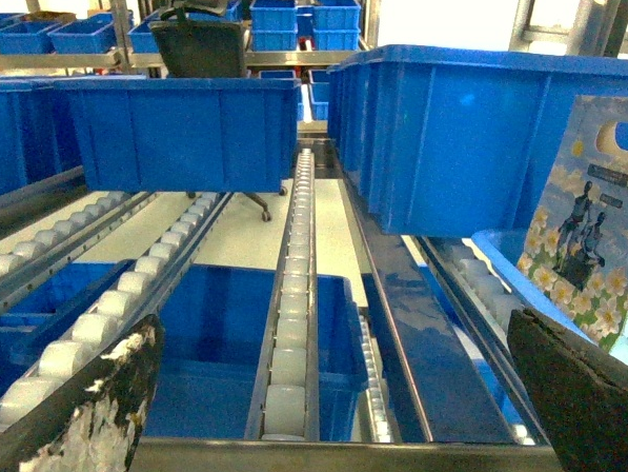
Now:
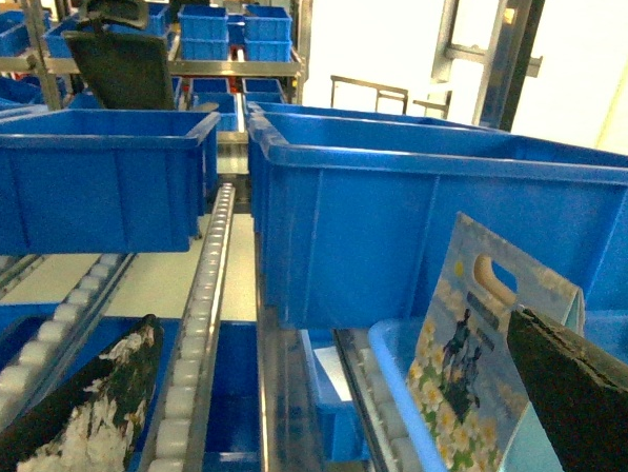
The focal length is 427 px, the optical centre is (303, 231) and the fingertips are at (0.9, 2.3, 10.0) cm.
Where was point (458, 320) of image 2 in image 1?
[576, 197]
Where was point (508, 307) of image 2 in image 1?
out of view
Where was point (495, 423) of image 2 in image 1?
[625, 269]
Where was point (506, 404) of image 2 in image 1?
out of view
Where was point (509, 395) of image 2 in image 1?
out of view
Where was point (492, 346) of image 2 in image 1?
[620, 202]
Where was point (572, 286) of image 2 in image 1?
out of view
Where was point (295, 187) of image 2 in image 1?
[407, 85]
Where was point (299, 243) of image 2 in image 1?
[407, 144]
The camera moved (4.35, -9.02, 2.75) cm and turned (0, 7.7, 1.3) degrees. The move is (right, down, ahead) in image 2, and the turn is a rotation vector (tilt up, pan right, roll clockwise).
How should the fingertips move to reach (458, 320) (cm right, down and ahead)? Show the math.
Match in image 1: (576, 197)
Lens distortion: small
Corrected for the turn = (576, 197) rotated by (0, -7.7, -1.3) degrees = (500, 194)
Shift in y = 194 - 320 = -126 px
Pixels from centre = 194 - 231 = -37 px
Depth = (focal length · move down - pixels from centre · move ahead) / shift = (427 · (-9.02) - (-37) · 2.75) / (-126) = (-3851.54 - (-101.75)) / (-126) = -3749.79 / (-126) = 29.8 cm
Right of the camera = (x - centre x) · depth / focal length = (458 - 303) · 29.8 / 427 = 10.8 cm
Down from the camera = (y - centre y) · depth / focal length = (320 - 231) · 29.8 / 427 = 6.2 cm
From the fingertips = (right, down, depth) - fingertips = (10.8, 6.2, 29.8) - (0.9, 2.3, 10.0) = (9.9, 3.9, 19.8) cm
Between the fingers? no
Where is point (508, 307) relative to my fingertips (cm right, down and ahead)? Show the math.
Match in image 1: out of view, so can't triangulate
Estimated depth ≈ 24.4 cm
Right of the camera = (x - centre x) · depth / focal length = (508 - 303) · 24.4 / 427 = 11.7 cm
Down from the camera = (y - centre y) · depth / focal length = (307 - 231) · 24.4 / 427 = 4.3 cm
From the fingertips = (right, down, depth) - fingertips = (11.7, 4.3, 24.4) - (0.9, 2.3, 10.0) = (10.8, 2.0, 14.4) cm
Between the fingers? no
